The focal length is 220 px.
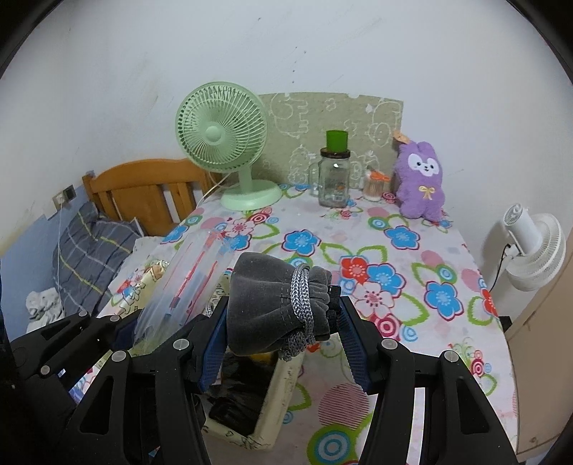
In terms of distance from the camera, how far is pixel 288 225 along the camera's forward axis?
48.4 cm

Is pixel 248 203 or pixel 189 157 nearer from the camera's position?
pixel 189 157

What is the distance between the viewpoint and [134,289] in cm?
21.5

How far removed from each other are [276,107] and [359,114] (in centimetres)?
23.3

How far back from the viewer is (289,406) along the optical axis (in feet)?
0.645

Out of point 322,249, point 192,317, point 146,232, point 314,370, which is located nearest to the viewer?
point 192,317

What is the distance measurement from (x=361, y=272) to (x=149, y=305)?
0.323 meters

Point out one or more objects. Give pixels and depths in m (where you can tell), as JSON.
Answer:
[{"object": "small toothpick holder", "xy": [373, 186], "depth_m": 0.535}, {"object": "grey velvet drawstring pouch", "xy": [273, 303], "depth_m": 0.100}, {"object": "purple plush rabbit", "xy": [420, 182], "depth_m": 0.450}, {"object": "floral tablecloth", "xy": [394, 286], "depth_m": 0.325}, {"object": "white fan", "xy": [534, 246]}, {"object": "green desk fan", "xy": [229, 142], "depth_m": 0.410}]

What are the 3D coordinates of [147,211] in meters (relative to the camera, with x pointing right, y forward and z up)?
(-0.632, 0.864, 0.153)

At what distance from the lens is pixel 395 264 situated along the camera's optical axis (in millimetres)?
365

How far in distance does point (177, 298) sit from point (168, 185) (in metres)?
0.786

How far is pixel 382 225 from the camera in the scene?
0.466 metres

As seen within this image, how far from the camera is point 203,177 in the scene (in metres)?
0.691

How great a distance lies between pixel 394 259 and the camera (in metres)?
0.374

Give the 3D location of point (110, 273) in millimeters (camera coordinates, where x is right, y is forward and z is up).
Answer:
(-697, 676, -113)

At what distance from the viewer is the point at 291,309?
0.095m

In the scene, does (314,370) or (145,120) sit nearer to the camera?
(314,370)

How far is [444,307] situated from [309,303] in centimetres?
31.5
